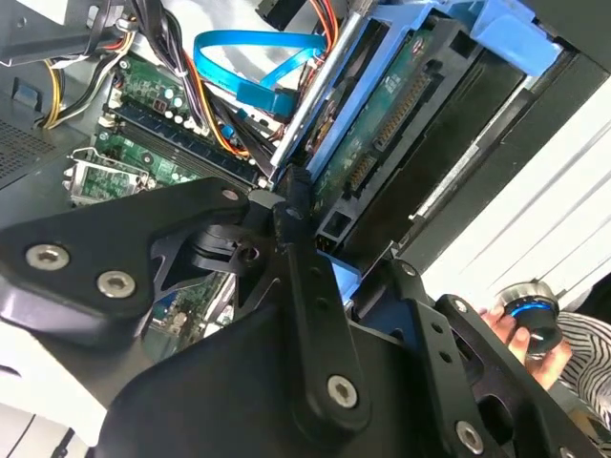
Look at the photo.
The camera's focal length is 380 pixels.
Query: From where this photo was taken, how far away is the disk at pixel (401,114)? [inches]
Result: 4.2 inches
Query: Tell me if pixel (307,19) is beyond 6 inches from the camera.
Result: Yes
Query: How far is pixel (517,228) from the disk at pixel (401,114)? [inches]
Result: 13.7 inches
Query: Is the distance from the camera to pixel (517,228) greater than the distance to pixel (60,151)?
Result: Yes
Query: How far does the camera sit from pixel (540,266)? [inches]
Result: 16.4 inches
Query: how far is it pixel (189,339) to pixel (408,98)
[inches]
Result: 15.4 inches
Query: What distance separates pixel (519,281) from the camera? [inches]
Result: 16.9 inches
